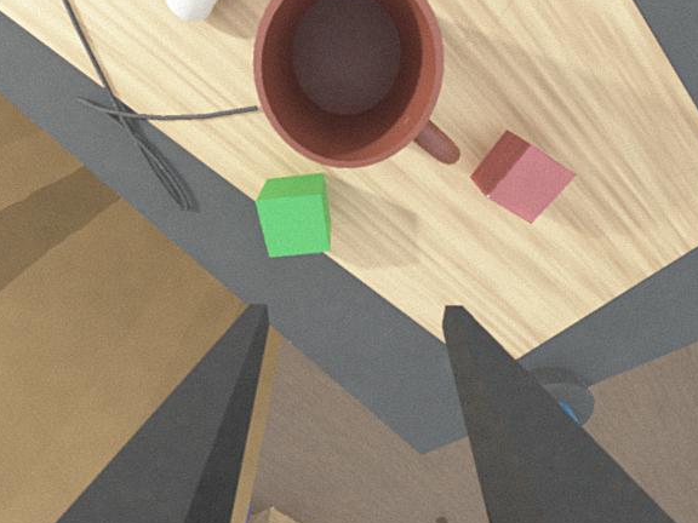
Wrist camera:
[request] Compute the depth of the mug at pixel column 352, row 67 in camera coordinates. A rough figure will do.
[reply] 23 cm
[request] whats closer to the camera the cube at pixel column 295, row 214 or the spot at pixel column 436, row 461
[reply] the cube at pixel column 295, row 214
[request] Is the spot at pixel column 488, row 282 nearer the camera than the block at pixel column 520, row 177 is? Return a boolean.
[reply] false
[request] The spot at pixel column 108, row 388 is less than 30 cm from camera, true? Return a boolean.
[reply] false
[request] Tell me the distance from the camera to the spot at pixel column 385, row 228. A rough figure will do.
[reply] 29 cm
